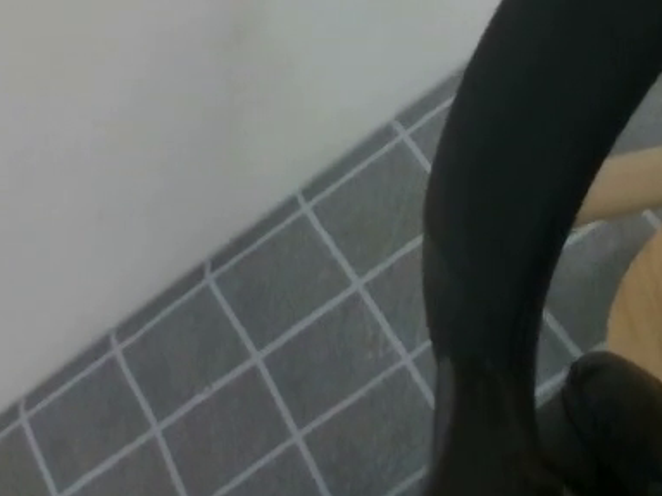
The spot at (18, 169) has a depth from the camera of 15 inches.
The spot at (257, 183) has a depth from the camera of 17 inches.
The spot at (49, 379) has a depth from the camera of 17 inches.
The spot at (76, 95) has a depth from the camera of 14 inches.
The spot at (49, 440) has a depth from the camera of 17 inches.
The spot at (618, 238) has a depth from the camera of 14 inches.
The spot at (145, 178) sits 16 inches from the camera.
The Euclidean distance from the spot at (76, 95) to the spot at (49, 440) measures 6 inches.
